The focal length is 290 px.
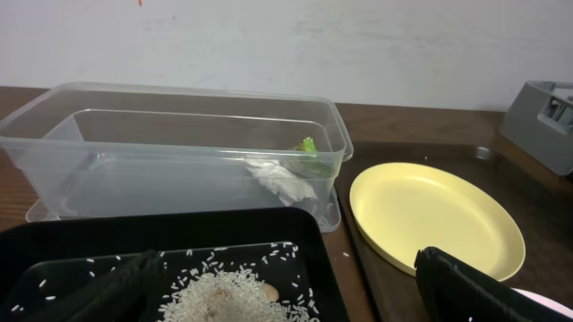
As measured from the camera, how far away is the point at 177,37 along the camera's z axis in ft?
1.677

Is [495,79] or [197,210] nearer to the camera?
[197,210]

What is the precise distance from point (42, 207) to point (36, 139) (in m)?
0.099

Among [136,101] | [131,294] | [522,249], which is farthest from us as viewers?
[136,101]

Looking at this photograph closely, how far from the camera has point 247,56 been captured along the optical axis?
0.540 metres

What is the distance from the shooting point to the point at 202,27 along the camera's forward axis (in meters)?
0.505

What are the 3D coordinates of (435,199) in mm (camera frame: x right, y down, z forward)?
(186, 49, 367)

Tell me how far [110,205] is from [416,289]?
301 mm

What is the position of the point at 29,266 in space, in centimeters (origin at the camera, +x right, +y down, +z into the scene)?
(-21.9, 8.8, 24.3)

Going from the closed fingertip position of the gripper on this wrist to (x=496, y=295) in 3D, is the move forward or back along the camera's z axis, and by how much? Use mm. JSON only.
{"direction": "back", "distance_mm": 33}

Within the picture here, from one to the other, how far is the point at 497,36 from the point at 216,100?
1.827 ft

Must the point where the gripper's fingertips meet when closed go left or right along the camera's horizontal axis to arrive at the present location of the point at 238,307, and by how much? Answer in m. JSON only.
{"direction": "left", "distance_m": 0.039}

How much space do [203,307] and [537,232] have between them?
1.245 ft

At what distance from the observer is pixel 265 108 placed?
0.362 metres

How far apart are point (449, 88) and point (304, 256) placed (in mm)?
524

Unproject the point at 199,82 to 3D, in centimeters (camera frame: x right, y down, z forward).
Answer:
(-17.2, -15.2, 55.9)

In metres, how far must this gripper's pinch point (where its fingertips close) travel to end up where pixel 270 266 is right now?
0.185

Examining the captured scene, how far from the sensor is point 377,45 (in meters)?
0.547

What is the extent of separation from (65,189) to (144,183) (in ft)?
0.244

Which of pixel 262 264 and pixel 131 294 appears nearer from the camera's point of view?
pixel 131 294

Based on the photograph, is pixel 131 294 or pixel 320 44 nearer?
pixel 131 294

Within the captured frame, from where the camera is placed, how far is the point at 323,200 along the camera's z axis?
0.302 metres

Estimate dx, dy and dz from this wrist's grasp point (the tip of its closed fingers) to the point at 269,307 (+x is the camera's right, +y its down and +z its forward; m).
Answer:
(-0.014, 0.084, 0.139)

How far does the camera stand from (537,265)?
299 mm

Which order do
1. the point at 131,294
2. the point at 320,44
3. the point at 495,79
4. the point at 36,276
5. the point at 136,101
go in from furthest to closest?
the point at 495,79
the point at 320,44
the point at 136,101
the point at 36,276
the point at 131,294

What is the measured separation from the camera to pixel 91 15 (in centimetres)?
48.1

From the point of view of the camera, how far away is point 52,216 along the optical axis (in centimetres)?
28.5
